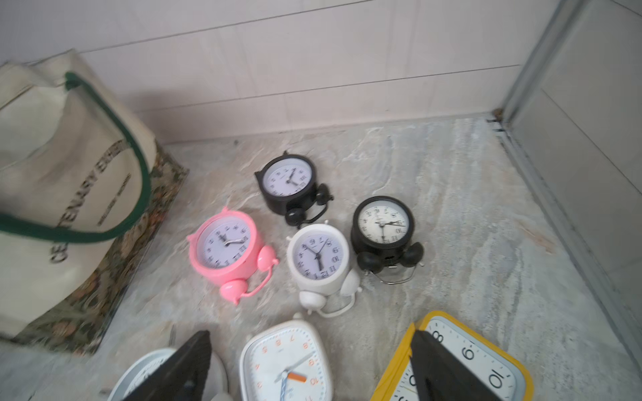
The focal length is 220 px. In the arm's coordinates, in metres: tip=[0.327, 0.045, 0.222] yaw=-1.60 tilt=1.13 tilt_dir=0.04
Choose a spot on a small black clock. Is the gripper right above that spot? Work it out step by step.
Small black clock: pixel (291, 191)
Going straight down, the gripper lands at: (341, 376)
Offset right in the picture ≈ -0.069 m
Offset up in the picture ≈ 0.249 m
Picture right, in the arm's axes = (cos(yaw), sin(yaw)) = (cos(-1.60), sin(-1.60)) = (-0.029, -1.000)
Picture up, in the arm's axes = (-sin(yaw), cos(yaw)) = (1.000, -0.029)
Move = offset right × picture right + offset up × picture up = -0.069 × (-0.029, -1.000) + 0.249 × (1.000, -0.029) = (0.251, 0.062) m
Goal = tip + move = (0.327, 0.045) + (0.251, 0.062) = (0.578, 0.107) m
Length of the move = √(0.251² + 0.062²) = 0.259 m
Lined up (within 0.02 m)? 0.259 ≥ 0.02, so no
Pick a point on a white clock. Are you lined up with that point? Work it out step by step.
White clock: pixel (284, 360)
Going straight down, the gripper lands at: (341, 376)
Offset right in the picture ≈ -0.060 m
Offset up in the picture ≈ 0.013 m
Picture right, in the arm's axes = (cos(yaw), sin(yaw)) = (cos(-1.60), sin(-1.60)) = (-0.029, -1.000)
Picture up, in the arm's axes = (-sin(yaw), cos(yaw)) = (1.000, -0.029)
Move = offset right × picture right + offset up × picture up = -0.060 × (-0.029, -1.000) + 0.013 × (1.000, -0.029) = (0.015, 0.060) m
Goal = tip + move = (0.327, 0.045) + (0.015, 0.060) = (0.342, 0.105) m
Length of the move = √(0.015² + 0.060²) = 0.062 m
Lined up (within 0.02 m)? 0.062 ≥ 0.02, so no
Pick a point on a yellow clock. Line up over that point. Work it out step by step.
Yellow clock: pixel (496, 368)
Going straight down, the gripper lands at: (341, 376)
Offset right in the picture ≈ 0.163 m
Offset up in the picture ≈ 0.006 m
Picture right, in the arm's axes = (cos(yaw), sin(yaw)) = (cos(-1.60), sin(-1.60)) = (-0.029, -1.000)
Picture up, in the arm's axes = (-sin(yaw), cos(yaw)) = (1.000, -0.029)
Move = offset right × picture right + offset up × picture up = 0.163 × (-0.029, -1.000) + 0.006 × (1.000, -0.029) = (0.001, -0.163) m
Goal = tip + move = (0.327, 0.045) + (0.001, -0.163) = (0.328, -0.118) m
Length of the move = √(0.001² + (-0.163)²) = 0.163 m
Lined up before the move (within 0.02 m)? 0.163 ≥ 0.02, so no
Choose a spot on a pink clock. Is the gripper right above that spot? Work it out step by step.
Pink clock: pixel (228, 249)
Going straight down, the gripper lands at: (341, 376)
Offset right in the picture ≈ -0.161 m
Offset up in the picture ≈ 0.149 m
Picture right, in the arm's axes = (cos(yaw), sin(yaw)) = (cos(-1.60), sin(-1.60)) = (-0.029, -1.000)
Picture up, in the arm's axes = (-sin(yaw), cos(yaw)) = (1.000, -0.029)
Move = offset right × picture right + offset up × picture up = -0.161 × (-0.029, -1.000) + 0.149 × (1.000, -0.029) = (0.154, 0.157) m
Goal = tip + move = (0.327, 0.045) + (0.154, 0.157) = (0.481, 0.202) m
Length of the move = √(0.154² + 0.157²) = 0.220 m
Lined up (within 0.02 m)? 0.220 ≥ 0.02, so no
